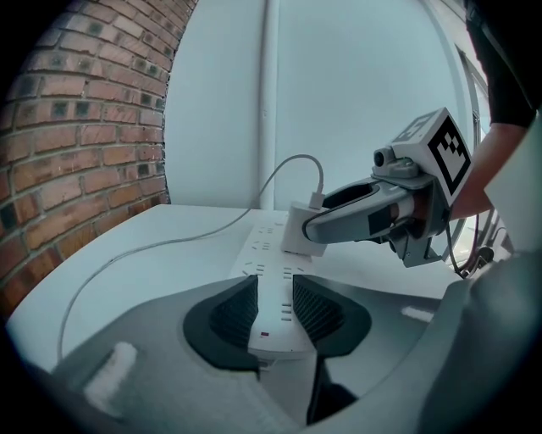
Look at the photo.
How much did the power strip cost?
The photo doesn't show what the power strip cost, so I can't tell.

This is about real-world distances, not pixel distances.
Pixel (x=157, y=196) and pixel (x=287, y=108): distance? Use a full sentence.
The direct distance between pixel (x=157, y=196) and pixel (x=287, y=108) works out to 527 mm.

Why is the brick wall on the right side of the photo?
The brick wall is actually on the left side of the photo.

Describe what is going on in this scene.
A gripper with black jaws is at a white power strip on a white table, while a second gripper, with a black-and-white marker on it, holds a white plug with a cable at the strip. Part of a person's arm is visible on the right. Behind the table are a brick wall on the left and a pale wall with a vertical pipe or trim.

